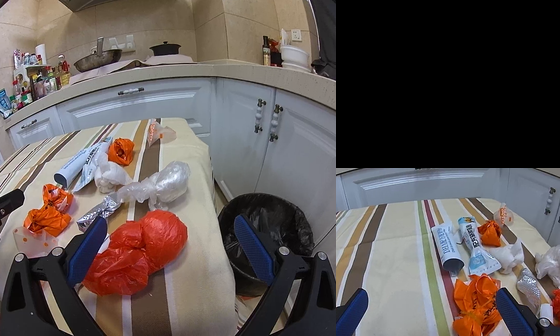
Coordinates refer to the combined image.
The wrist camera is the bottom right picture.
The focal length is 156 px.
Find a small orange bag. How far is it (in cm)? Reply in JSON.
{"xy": [490, 232], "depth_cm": 24.8}
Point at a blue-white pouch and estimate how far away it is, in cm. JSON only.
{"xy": [477, 248], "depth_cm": 21.9}
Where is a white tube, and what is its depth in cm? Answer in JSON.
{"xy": [447, 248], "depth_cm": 21.9}
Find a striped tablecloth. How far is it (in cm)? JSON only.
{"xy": [381, 260], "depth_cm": 24.7}
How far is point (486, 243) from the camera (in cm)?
26.3
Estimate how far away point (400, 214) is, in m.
0.39
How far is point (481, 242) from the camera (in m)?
0.27
